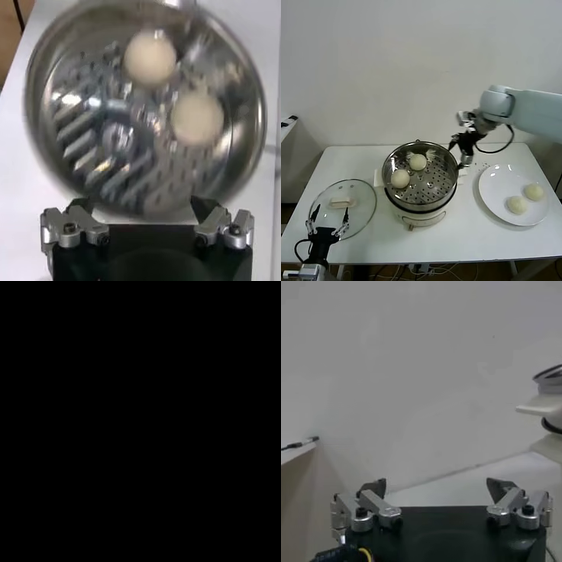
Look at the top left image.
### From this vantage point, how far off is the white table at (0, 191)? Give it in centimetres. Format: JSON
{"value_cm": 43.3}

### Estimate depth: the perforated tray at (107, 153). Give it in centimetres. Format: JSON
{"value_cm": 34.9}

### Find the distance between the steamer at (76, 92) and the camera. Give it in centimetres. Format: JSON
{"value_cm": 35.6}

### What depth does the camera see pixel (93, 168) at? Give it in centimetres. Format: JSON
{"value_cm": 33.9}

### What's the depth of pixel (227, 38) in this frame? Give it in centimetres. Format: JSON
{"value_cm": 34.7}

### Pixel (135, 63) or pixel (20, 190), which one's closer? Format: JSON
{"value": "pixel (135, 63)"}

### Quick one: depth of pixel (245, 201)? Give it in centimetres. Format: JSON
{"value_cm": 52.6}

